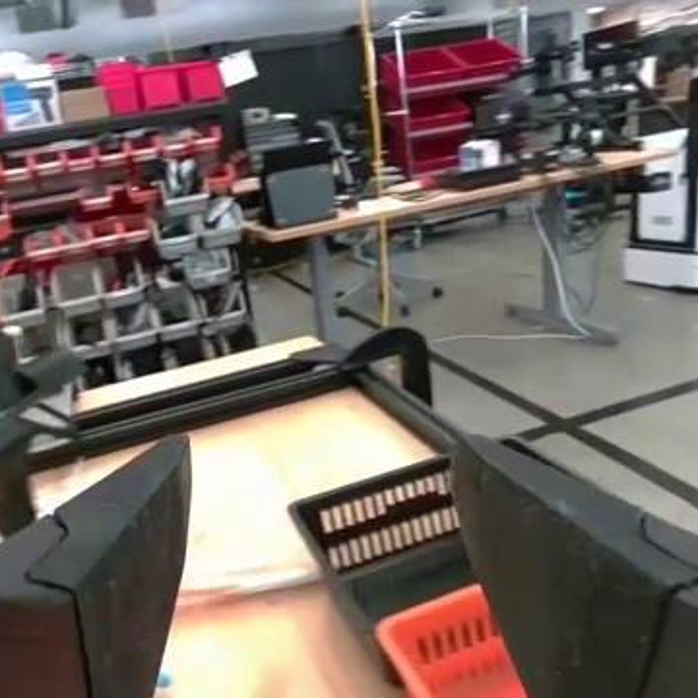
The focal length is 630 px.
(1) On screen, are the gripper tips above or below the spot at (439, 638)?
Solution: Above
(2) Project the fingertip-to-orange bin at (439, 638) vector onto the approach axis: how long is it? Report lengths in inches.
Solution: 4.4 in
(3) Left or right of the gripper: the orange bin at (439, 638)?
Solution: Right
